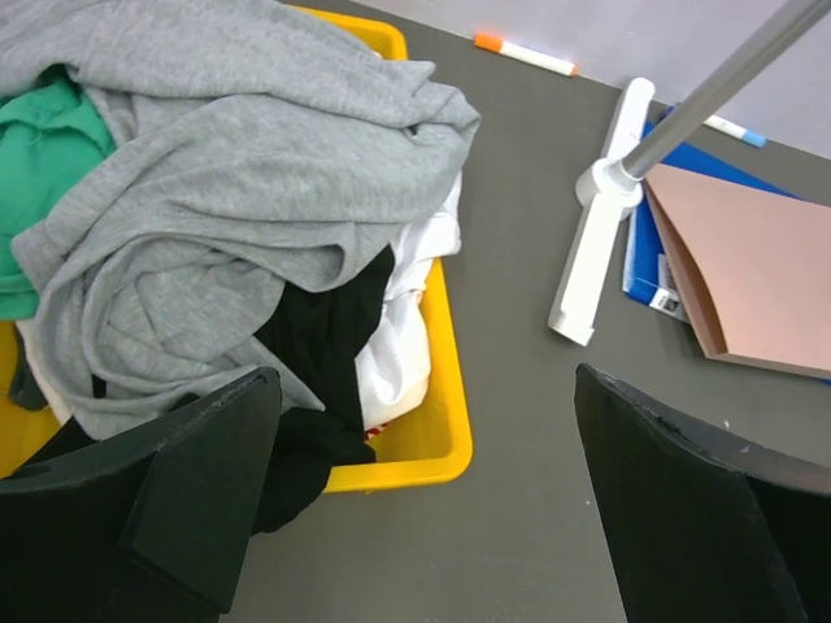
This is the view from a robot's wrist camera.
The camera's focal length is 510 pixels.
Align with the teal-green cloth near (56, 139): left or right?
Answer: Left.
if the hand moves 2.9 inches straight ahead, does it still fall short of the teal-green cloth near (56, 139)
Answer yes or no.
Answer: Yes.
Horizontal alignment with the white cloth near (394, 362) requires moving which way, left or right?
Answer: Left.
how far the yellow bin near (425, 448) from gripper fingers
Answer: Roughly 6.2 inches.
